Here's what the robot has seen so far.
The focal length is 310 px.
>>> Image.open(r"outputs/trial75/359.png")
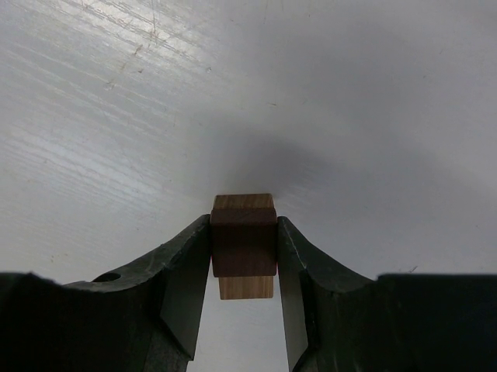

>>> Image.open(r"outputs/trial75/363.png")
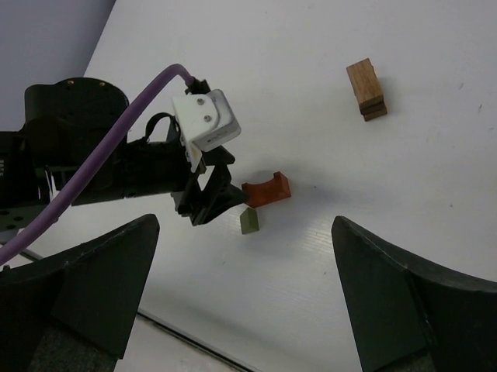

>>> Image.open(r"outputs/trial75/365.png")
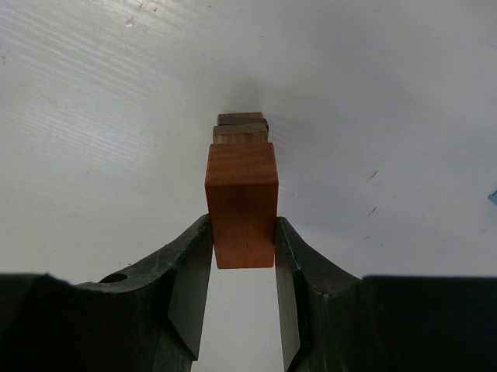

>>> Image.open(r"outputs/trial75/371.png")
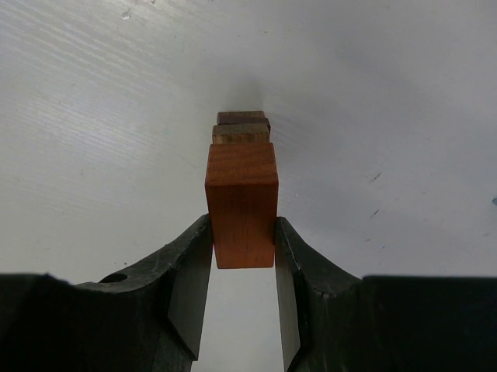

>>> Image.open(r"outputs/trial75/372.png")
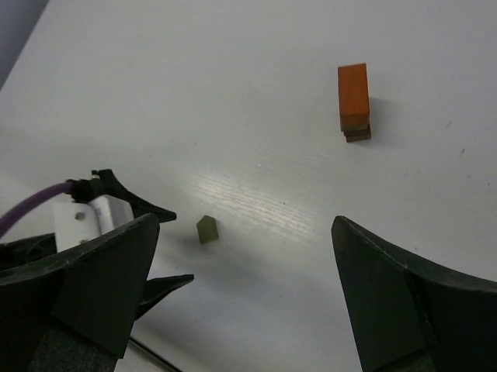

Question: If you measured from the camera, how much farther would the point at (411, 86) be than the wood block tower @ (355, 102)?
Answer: Approx. 60 millimetres.

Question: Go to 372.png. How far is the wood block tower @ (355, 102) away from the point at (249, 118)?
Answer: Approx. 165 millimetres.

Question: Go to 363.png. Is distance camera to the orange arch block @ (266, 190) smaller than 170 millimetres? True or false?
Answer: False.

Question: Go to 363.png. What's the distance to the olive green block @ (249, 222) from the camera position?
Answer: Approx. 419 millimetres.

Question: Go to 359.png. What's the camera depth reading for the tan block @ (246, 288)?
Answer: Approx. 162 millimetres.

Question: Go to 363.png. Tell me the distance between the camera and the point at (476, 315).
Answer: Approx. 52 millimetres.

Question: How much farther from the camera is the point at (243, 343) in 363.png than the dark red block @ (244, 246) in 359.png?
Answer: 255 millimetres.

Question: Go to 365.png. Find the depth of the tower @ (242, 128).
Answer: Approx. 167 millimetres.

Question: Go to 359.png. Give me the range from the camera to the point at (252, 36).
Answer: Approx. 131 millimetres.

